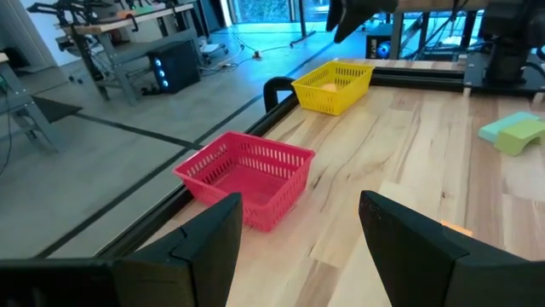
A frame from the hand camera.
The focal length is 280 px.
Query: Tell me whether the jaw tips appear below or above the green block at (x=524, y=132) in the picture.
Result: below
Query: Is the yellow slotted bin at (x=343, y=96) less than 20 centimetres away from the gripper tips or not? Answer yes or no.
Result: no
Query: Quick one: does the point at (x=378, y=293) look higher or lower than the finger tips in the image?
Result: lower
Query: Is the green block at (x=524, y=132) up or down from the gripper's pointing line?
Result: down
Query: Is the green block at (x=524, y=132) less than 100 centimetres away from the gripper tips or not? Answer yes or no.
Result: yes
